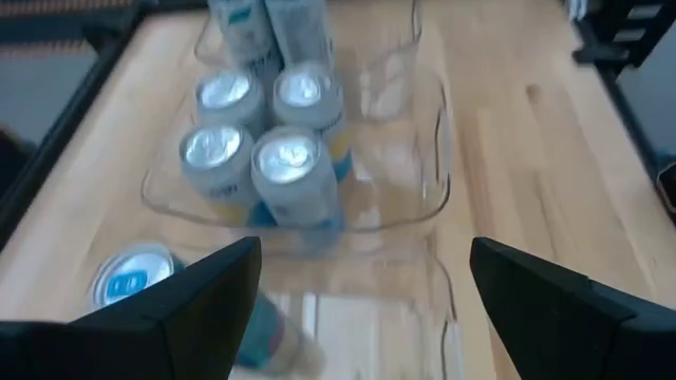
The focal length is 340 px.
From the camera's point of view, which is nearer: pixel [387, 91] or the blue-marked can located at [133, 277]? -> the blue-marked can located at [133, 277]
